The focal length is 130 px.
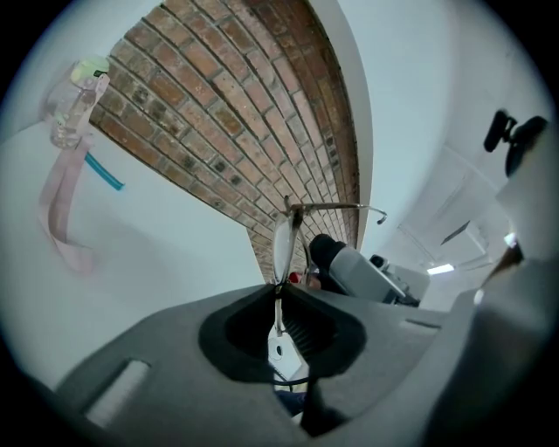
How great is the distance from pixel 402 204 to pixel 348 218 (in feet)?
2.439

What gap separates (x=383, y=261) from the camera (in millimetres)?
152

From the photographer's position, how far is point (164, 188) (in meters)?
0.316

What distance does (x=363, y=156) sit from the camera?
0.576m

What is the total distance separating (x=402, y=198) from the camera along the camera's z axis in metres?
1.074

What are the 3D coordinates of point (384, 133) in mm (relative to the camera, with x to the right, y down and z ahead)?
(440, -376, 411)

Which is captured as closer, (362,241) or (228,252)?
(228,252)

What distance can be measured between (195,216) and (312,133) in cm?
53.2

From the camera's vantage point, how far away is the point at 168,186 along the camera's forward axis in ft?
1.090

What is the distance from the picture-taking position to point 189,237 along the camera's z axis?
320 mm

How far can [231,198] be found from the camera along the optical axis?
515 millimetres

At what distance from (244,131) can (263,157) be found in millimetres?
116

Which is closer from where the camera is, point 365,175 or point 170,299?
point 170,299

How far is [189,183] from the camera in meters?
0.393

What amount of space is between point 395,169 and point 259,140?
0.828 metres

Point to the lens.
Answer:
(282,244)

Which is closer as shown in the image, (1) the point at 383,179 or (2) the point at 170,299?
(2) the point at 170,299

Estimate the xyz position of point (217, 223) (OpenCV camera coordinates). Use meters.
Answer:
(-0.238, 0.009, 0.462)
